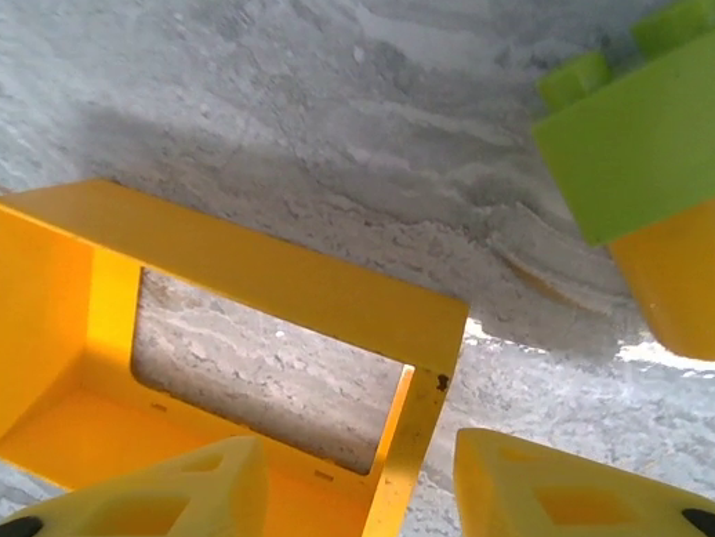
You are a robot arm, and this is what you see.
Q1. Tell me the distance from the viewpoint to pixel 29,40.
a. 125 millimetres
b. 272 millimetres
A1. a.

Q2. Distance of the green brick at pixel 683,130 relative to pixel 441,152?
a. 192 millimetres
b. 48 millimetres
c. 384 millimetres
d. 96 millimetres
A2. b.

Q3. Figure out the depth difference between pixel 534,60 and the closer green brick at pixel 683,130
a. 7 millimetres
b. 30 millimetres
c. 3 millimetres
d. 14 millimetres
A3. b.

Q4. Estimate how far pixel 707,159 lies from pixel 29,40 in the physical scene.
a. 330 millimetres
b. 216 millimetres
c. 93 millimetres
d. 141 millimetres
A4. d.

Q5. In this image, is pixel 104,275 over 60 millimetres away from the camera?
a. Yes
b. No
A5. a.

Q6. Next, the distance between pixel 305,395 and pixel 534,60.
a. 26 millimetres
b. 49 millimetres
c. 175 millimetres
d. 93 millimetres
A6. d.

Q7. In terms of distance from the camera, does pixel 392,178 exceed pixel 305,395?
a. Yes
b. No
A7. b.

